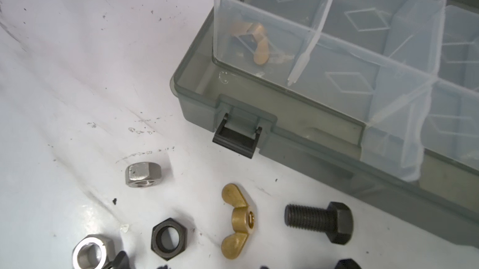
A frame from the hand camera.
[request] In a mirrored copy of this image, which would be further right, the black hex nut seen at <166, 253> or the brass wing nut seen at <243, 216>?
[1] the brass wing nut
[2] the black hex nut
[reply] [2] the black hex nut
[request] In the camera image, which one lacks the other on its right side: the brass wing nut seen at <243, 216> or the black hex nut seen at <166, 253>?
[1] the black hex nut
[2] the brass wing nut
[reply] [2] the brass wing nut
